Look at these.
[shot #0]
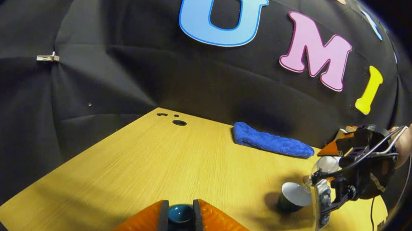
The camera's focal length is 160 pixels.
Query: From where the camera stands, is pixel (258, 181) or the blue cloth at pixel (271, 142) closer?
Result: pixel (258, 181)
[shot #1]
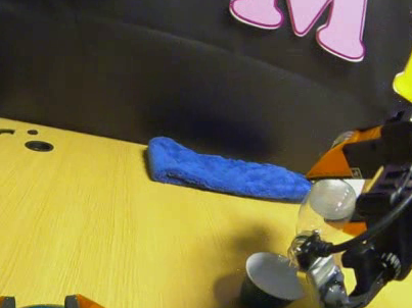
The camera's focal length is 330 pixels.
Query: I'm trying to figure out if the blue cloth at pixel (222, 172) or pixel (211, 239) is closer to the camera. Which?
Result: pixel (211, 239)
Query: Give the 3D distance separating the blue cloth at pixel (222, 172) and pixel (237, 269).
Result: 13.5 in
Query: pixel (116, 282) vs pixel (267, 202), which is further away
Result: pixel (267, 202)
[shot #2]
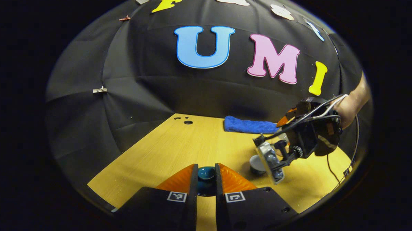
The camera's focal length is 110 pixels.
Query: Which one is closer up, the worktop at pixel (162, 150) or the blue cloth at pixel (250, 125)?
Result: the worktop
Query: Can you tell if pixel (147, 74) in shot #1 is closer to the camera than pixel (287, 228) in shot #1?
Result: no
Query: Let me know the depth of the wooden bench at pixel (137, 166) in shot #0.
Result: 12.0 in
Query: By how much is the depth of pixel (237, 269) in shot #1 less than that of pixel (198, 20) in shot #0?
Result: 4.9 in
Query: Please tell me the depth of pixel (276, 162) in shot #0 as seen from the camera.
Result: 19.1 in
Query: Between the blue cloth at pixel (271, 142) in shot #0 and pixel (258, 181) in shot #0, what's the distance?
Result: 12.6 in
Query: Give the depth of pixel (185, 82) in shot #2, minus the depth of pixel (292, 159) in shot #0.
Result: 4.2 in
